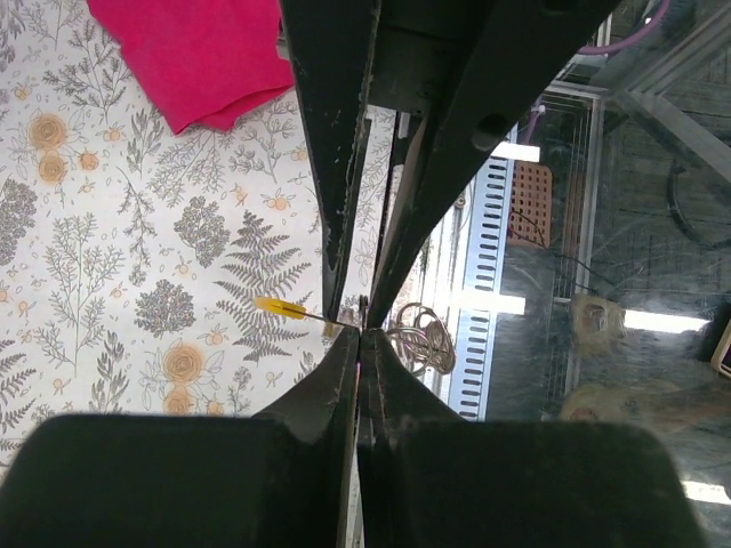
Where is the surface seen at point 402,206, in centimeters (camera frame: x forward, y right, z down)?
(12.4, 1.0, -2.1)

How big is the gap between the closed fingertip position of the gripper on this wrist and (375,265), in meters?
0.325

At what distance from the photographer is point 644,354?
1.549 feet

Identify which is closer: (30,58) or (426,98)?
(426,98)

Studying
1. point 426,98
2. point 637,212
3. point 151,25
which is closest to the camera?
point 426,98

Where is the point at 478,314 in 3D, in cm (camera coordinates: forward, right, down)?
(46.9, 11.6, 3.6)

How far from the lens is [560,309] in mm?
473

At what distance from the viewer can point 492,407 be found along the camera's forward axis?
1.513 ft

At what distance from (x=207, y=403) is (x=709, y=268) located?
560 mm

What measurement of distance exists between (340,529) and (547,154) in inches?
19.62

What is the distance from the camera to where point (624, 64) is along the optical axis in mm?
503

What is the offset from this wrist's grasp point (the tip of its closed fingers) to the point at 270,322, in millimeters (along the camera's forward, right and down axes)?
(311, -98, 25)

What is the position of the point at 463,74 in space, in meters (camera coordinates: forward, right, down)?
(0.092, 0.020, -0.043)

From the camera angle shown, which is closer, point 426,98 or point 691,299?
point 426,98

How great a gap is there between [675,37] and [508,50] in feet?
1.921

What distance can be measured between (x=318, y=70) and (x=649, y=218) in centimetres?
50.7

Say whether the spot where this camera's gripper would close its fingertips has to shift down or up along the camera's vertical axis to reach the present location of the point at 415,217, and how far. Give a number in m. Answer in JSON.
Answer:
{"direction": "up", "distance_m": 0.036}

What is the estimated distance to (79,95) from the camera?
0.474m

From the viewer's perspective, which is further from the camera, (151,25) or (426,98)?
(151,25)

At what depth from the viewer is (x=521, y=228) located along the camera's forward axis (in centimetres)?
48.0

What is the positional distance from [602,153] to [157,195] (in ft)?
1.604

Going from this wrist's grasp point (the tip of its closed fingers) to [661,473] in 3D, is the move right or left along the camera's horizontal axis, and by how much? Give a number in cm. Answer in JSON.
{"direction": "right", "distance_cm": 2.5}

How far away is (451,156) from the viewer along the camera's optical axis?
10.8cm

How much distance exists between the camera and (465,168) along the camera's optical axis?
11.0cm

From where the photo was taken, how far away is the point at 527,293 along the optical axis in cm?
47.4

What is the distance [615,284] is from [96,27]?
2.076ft

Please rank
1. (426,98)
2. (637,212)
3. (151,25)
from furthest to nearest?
1. (637,212)
2. (151,25)
3. (426,98)
